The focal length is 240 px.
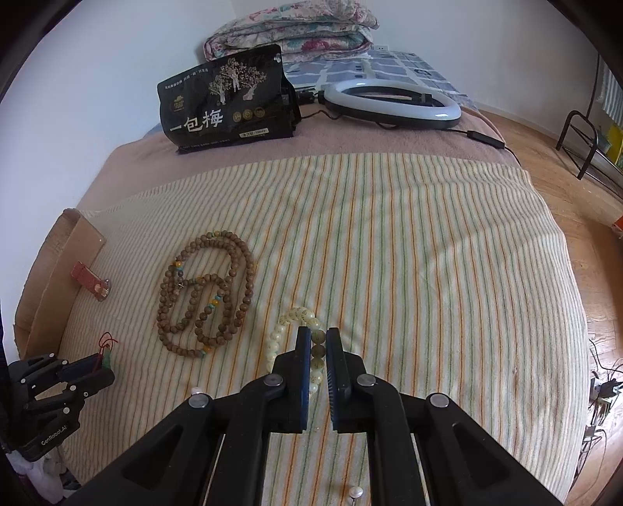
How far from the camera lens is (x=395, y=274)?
0.585ft

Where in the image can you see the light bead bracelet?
[300,314]

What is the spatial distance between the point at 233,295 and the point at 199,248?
74mm

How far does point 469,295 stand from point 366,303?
0.085 metres

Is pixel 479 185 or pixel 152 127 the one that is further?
pixel 152 127

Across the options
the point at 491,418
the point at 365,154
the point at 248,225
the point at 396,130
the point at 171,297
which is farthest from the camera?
the point at 396,130

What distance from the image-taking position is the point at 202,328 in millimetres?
176

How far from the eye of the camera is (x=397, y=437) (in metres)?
0.051

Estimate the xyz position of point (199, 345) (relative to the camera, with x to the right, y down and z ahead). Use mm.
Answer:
(-91, 60, 170)

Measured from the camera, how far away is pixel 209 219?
0.241m

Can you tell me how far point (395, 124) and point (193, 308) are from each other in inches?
13.64

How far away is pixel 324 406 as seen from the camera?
139mm

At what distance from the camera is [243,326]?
0.574ft

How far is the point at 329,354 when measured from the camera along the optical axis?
9.8 centimetres

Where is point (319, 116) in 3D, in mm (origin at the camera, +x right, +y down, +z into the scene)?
(10, -257, 343)

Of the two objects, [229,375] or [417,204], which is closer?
[229,375]

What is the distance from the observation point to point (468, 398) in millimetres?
124

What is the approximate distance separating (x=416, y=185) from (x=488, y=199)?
8.7 cm
